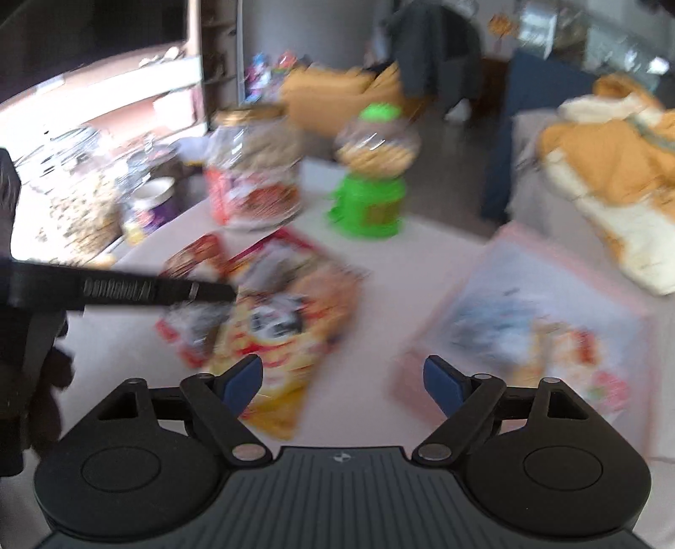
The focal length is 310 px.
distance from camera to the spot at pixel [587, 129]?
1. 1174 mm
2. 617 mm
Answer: 2.
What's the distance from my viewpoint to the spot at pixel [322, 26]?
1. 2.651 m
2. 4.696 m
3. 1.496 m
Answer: 1.
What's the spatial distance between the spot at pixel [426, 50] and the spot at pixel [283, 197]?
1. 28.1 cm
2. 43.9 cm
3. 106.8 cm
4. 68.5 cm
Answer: 3.
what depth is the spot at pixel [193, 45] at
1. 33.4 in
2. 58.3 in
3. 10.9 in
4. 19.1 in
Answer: 2.
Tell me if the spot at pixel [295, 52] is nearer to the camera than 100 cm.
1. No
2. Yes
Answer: 1.
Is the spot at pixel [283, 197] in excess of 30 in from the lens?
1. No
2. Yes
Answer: 1.
